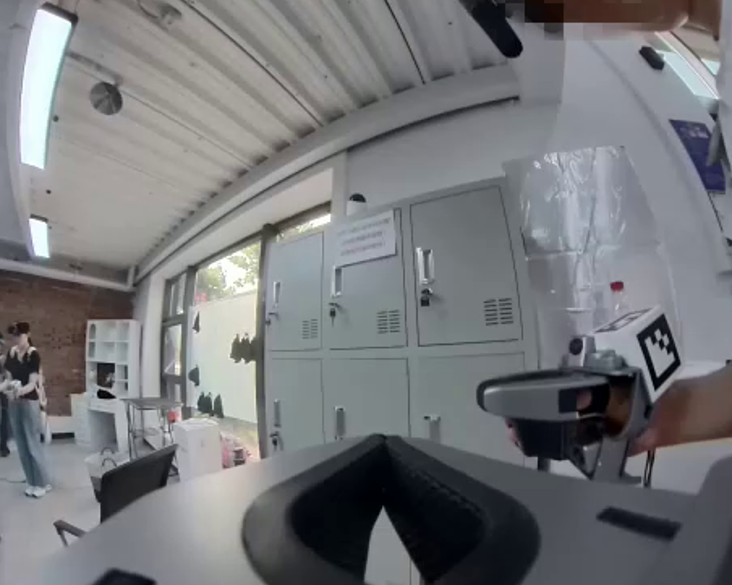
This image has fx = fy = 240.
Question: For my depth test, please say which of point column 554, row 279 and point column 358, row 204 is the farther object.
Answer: Point column 358, row 204

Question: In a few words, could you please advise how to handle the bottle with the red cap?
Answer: Grip its sides gently, keeping it upright

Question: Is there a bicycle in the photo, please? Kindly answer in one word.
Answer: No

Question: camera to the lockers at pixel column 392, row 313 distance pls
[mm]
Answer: 676 mm

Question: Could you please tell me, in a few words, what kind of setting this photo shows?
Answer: An indoor workspace or lab

